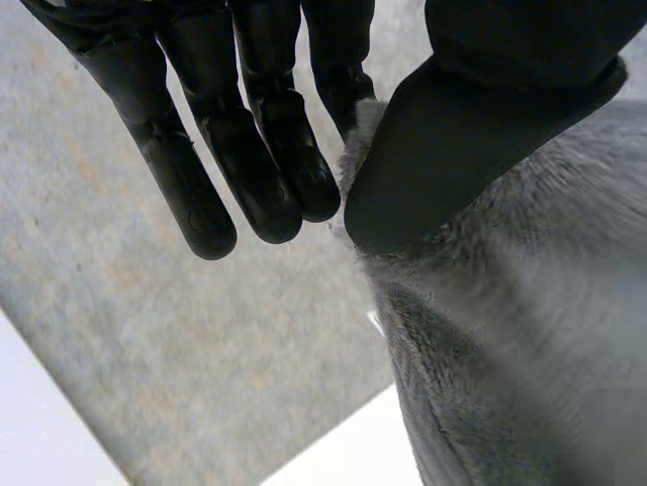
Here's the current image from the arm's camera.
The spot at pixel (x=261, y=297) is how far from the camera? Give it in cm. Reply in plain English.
From the lens, the spot at pixel (x=261, y=297) is about 67.9 cm away.
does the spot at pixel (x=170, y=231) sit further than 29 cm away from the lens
Yes
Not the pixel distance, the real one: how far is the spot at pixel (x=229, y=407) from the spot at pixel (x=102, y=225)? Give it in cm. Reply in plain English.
The spot at pixel (x=102, y=225) lies at a distance from the spot at pixel (x=229, y=407) of about 36.5 cm.
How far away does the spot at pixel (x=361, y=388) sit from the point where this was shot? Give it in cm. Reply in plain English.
Measured from the camera, the spot at pixel (x=361, y=388) is 70.9 cm away.
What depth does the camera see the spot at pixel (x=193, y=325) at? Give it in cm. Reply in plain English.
The camera's distance to the spot at pixel (x=193, y=325) comes out to 65.8 cm.
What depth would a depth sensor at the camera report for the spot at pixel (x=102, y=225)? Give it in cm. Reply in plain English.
Along the camera's viewing axis, the spot at pixel (x=102, y=225) is 63.3 cm out.
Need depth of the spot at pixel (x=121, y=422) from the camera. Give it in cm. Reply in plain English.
The picture puts the spot at pixel (x=121, y=422) at a depth of 63.7 cm.
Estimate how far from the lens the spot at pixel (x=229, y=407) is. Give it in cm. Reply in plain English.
The depth of the spot at pixel (x=229, y=407) is 66.8 cm.
